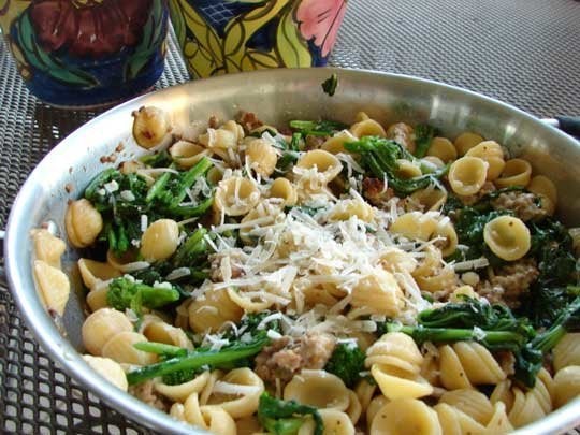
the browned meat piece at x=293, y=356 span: 32 mm
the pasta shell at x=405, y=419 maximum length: 24 mm
